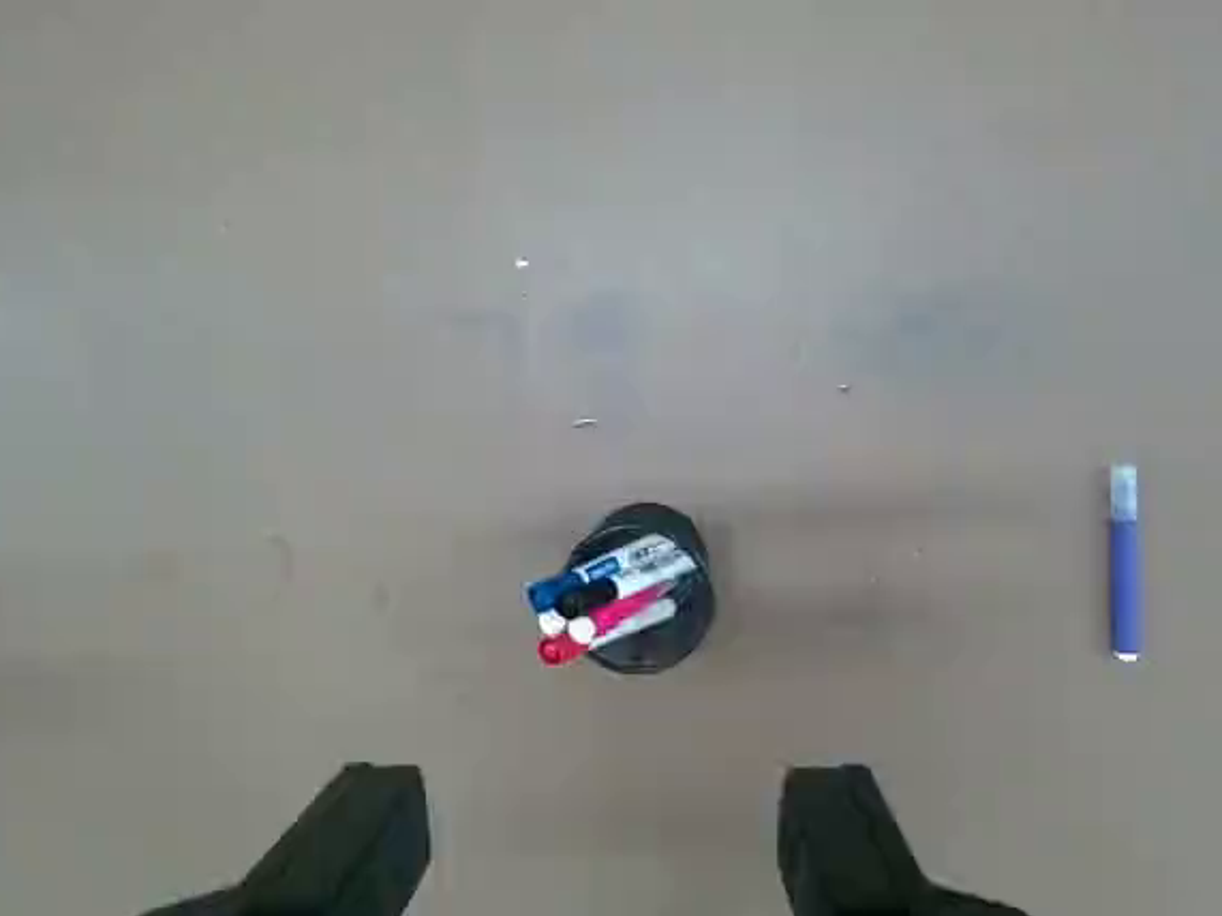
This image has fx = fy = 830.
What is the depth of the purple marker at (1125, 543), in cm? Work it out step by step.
True size ≈ 13.2 cm
Edge pixels: (1125, 465), (1125, 660)
Apparent size = 660 - 465 = 195 px
Depth = focal length × true size / apparent size = 830 × 13.2 / 195 = 56.2 cm
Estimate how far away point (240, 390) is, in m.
0.565
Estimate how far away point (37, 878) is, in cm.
64.1
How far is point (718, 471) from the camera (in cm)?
55.6
